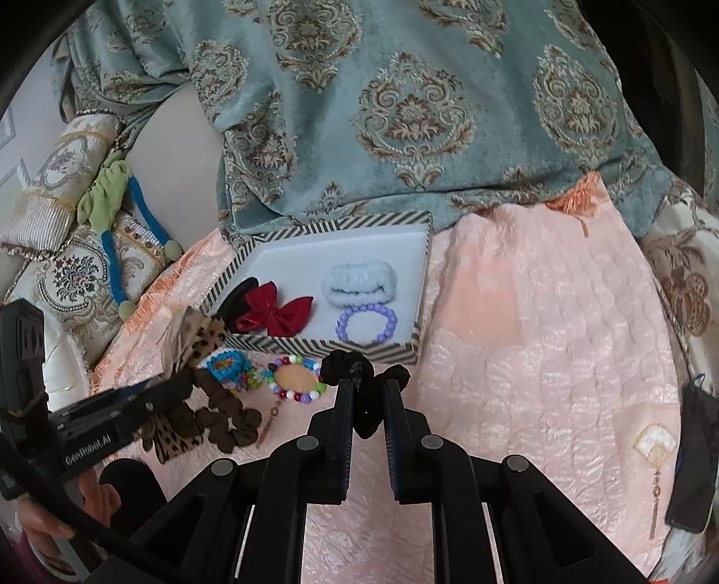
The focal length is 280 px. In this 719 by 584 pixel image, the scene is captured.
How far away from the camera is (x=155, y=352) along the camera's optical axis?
1.348 ft

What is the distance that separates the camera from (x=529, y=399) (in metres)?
0.193

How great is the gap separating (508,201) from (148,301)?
779mm

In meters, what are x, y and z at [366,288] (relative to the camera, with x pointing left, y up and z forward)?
(-0.005, 0.033, 0.303)

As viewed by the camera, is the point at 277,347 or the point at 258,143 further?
the point at 258,143

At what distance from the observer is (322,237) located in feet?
1.461

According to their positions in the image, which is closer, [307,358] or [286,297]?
[307,358]

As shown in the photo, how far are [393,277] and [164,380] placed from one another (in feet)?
0.834

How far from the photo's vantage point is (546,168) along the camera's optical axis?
1.091 ft

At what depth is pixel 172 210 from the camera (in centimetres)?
68.8

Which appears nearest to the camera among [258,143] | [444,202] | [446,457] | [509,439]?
[446,457]

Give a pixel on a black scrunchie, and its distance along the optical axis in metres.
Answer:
(360, 373), 0.128 metres

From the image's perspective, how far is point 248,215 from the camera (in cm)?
54.2

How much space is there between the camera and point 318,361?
28.8cm

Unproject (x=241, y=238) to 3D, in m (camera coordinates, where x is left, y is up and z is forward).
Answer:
(0.263, 0.176, 0.549)

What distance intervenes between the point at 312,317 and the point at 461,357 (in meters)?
0.185

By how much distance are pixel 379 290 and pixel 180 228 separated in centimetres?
80.1

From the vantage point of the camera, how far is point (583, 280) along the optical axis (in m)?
0.250
